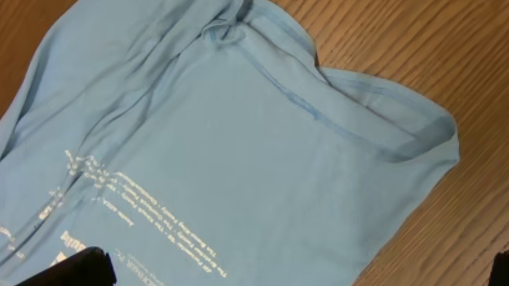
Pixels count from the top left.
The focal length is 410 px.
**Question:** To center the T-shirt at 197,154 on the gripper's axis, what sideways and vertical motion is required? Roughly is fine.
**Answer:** 4 in left, 5 in down

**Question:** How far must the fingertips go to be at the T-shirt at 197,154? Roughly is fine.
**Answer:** 13 in

